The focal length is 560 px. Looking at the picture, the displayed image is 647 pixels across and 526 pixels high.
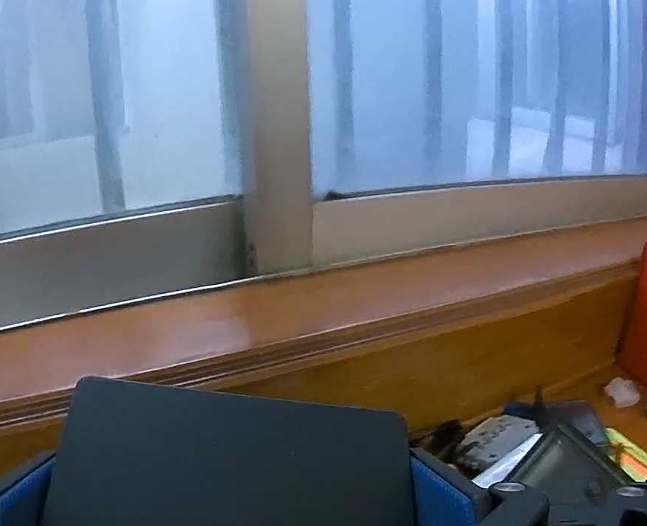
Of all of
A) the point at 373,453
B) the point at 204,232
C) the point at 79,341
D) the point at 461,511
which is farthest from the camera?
the point at 204,232

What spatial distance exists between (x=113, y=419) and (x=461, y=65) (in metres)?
0.444

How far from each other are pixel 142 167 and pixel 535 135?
0.382 metres

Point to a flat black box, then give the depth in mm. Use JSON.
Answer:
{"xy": [227, 483], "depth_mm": 118}

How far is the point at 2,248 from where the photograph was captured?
33.6 centimetres

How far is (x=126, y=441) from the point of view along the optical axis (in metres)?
0.120

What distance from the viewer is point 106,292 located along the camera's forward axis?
367 millimetres

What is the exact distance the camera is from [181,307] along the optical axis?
352 millimetres

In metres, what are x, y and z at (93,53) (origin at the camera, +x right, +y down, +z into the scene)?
(-0.175, -0.171, 0.394)

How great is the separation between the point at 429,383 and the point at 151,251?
0.210 metres

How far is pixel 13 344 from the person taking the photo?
301 mm

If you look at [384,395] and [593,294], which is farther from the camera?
[593,294]

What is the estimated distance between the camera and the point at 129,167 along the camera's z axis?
40.2 cm

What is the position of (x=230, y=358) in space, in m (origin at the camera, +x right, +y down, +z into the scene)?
(-0.049, 0.051, 0.294)

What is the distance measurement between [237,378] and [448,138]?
0.304 metres

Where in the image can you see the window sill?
(70, 373)

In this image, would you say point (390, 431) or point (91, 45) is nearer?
point (390, 431)

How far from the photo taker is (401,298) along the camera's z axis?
0.370 metres

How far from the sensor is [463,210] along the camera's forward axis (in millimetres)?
473
